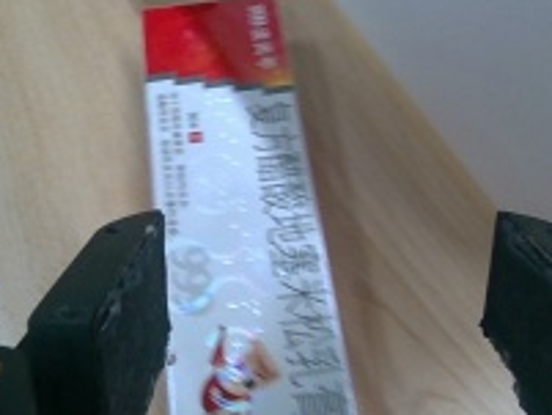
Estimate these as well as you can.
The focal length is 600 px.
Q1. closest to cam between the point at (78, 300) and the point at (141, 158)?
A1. Of the point at (78, 300) and the point at (141, 158), the camera is closer to the point at (78, 300).

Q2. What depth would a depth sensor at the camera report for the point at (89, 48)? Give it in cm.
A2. The distance from the camera to the point at (89, 48) is 19.7 cm.

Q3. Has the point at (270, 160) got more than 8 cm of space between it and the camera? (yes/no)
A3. yes

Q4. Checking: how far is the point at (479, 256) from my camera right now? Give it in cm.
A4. The point at (479, 256) sits 16.3 cm from the camera.

